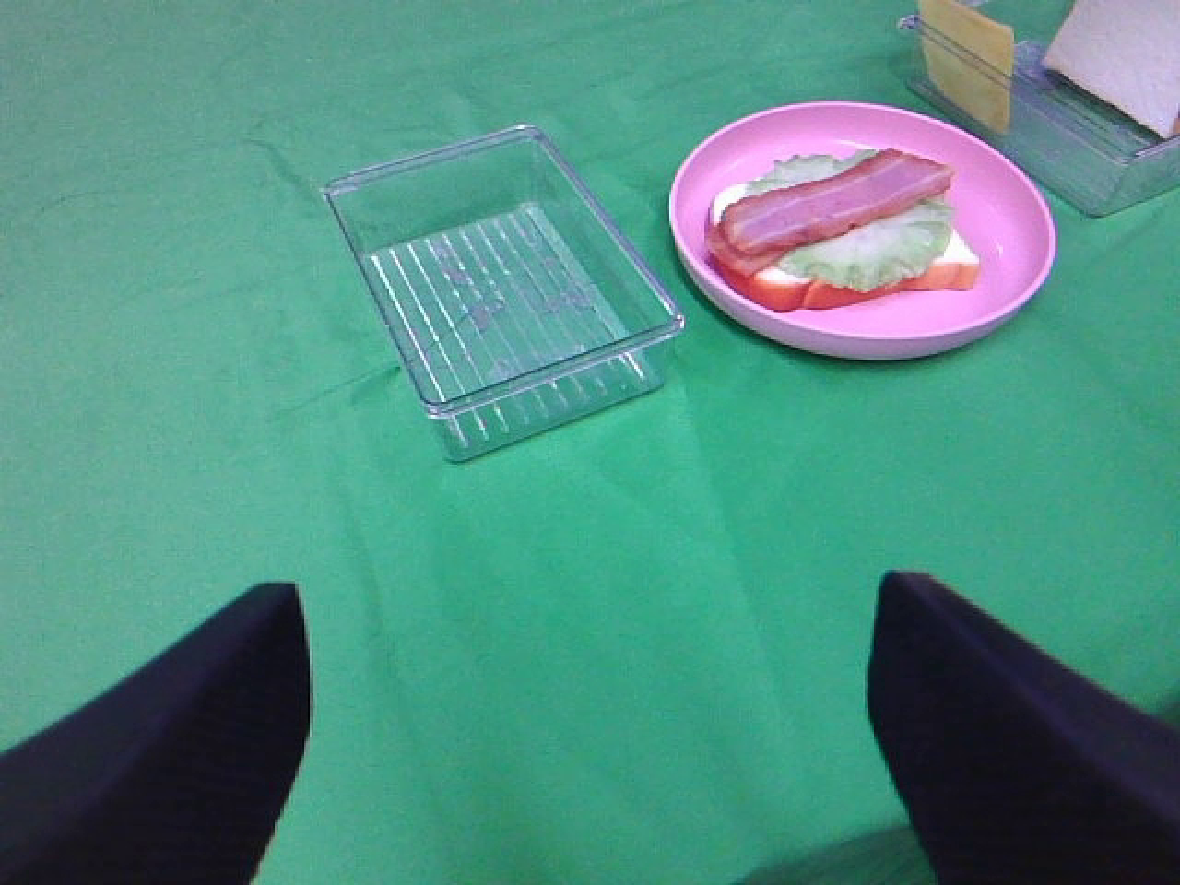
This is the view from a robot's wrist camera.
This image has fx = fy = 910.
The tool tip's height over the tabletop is 24 cm.
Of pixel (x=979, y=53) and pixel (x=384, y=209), pixel (x=979, y=53) is higher.
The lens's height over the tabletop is 36 cm.
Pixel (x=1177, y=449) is 0 cm above the tabletop.
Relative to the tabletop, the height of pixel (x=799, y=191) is 3 cm.
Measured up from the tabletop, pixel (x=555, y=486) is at 0 cm.
